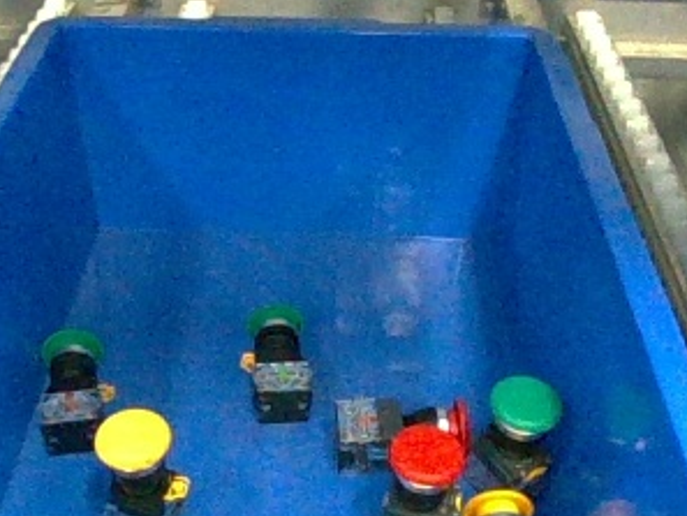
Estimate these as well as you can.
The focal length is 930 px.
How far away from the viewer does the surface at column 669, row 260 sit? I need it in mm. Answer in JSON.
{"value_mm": 658}
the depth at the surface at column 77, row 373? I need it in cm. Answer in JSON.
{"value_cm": 58.4}
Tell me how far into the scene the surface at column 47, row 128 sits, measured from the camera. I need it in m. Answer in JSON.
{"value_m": 0.630}
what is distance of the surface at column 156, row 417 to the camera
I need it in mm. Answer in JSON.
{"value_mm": 504}
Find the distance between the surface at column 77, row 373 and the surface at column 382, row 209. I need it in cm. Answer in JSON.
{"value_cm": 28.6}
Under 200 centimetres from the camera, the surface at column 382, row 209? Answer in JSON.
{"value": true}
